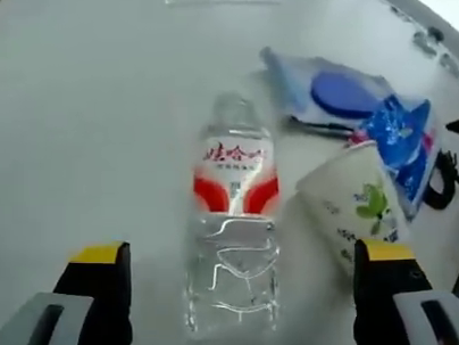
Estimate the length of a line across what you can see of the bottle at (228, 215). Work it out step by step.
True size ≈ 3.8 cm
Opposite edges: (194, 215), (271, 217)
Size in pixels = √((271 − 194)² + (217 − 215)²) = 77 px
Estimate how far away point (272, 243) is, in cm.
10.8
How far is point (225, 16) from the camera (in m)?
0.370
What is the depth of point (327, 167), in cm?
14.2
